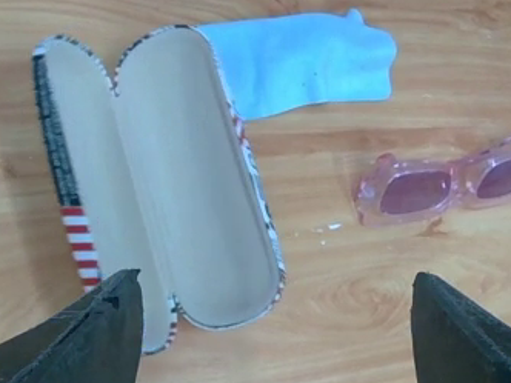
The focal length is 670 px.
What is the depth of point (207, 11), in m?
0.41
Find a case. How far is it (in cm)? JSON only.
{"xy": [166, 219], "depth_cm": 35.1}
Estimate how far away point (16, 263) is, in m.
0.33
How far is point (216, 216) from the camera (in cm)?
34.1
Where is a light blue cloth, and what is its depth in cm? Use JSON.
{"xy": [311, 57], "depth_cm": 41.5}
